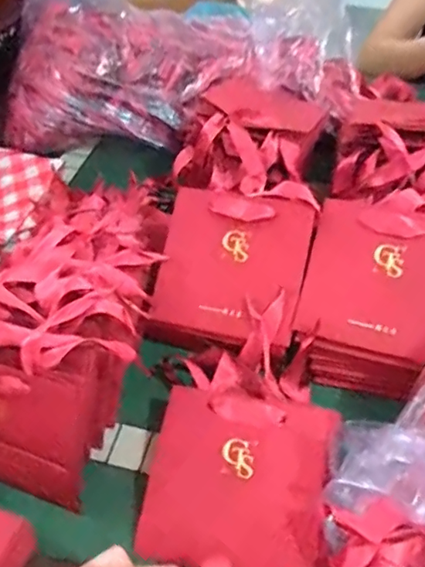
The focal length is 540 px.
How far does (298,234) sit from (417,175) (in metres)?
0.184

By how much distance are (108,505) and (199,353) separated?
0.172m

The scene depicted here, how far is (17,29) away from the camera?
76.7 cm

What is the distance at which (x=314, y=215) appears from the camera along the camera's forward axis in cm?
52.6

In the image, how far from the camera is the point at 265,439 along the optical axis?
45.6cm

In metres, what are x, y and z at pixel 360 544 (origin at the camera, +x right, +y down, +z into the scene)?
(0.109, 0.193, 0.398)

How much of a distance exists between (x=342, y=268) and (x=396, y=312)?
0.206ft

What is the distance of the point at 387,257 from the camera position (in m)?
0.509

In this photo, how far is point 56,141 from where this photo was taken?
2.470ft

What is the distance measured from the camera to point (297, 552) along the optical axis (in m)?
0.411

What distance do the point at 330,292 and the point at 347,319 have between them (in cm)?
2.9

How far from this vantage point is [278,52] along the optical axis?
2.403ft

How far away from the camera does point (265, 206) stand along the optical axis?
0.533 m

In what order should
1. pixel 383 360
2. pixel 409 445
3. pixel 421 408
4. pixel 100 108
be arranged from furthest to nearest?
pixel 100 108
pixel 383 360
pixel 421 408
pixel 409 445

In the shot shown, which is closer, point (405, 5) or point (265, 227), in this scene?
point (265, 227)

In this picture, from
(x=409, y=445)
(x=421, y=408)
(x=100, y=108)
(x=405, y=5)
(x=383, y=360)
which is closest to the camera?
(x=409, y=445)

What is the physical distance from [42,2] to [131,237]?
0.421 m

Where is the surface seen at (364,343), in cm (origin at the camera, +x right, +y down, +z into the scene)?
(13.9, 5.4, 49.4)

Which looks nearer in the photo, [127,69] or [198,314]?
[198,314]

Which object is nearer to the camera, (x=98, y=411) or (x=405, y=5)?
(x=98, y=411)

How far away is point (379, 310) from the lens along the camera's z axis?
499 mm

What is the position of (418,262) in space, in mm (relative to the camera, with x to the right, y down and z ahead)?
(191, -19, 502)

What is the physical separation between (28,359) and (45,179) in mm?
344
